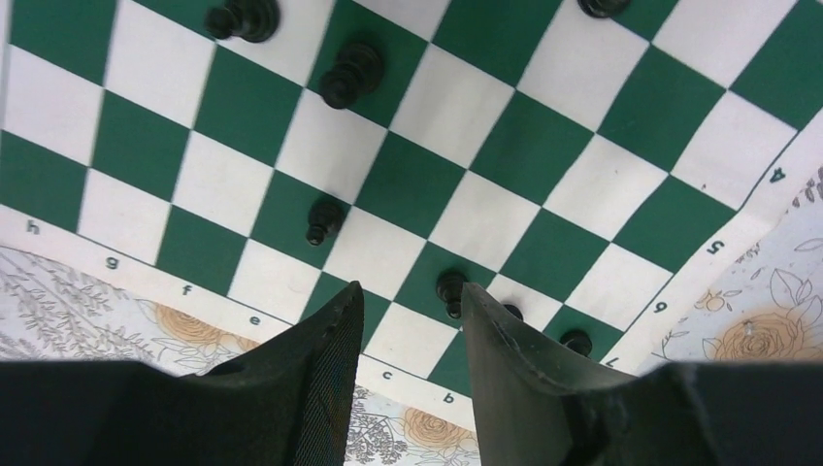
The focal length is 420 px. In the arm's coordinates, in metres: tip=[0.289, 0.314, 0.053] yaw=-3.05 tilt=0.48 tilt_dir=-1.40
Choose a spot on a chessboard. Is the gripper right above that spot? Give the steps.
Chessboard: pixel (573, 154)
Going straight down, the gripper lands at: (418, 238)
Error right in the picture ≈ 0.064 m
Error up in the picture ≈ 0.038 m
Picture right, in the arm's axes = (cos(yaw), sin(yaw)) = (cos(-3.05), sin(-3.05)) = (-0.996, -0.091)
Picture up, in the arm's axes = (-sin(yaw), cos(yaw)) = (0.091, -0.996)
Move = error right · picture right + error up · picture up = 0.064 · (-0.996, -0.091) + 0.038 · (0.091, -0.996) = (-0.060, -0.044) m
New position = tip + move = (0.289, 0.314) + (-0.060, -0.044) = (0.229, 0.270) m
Length of the move = √((-0.060)² + (-0.044)²) = 0.074 m
Lined up (within 0.02 m)? 0.074 ≥ 0.02, so no
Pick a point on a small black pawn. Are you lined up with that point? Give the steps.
Small black pawn: pixel (327, 213)
Going straight down, the gripper lands at: (418, 238)
Error right in the picture ≈ -0.040 m
Error up in the picture ≈ 0.014 m
Picture right, in the arm's axes = (cos(yaw), sin(yaw)) = (cos(-3.05), sin(-3.05)) = (-0.996, -0.091)
Picture up, in the arm's axes = (-sin(yaw), cos(yaw)) = (0.091, -0.996)
Move = error right · picture right + error up · picture up = -0.040 · (-0.996, -0.091) + 0.014 · (0.091, -0.996) = (0.041, -0.010) m
New position = tip + move = (0.289, 0.314) + (0.041, -0.010) = (0.330, 0.304) m
Length of the move = √(0.041² + (-0.010)²) = 0.042 m
Lined up (within 0.02 m)? 0.042 ≥ 0.02, so no
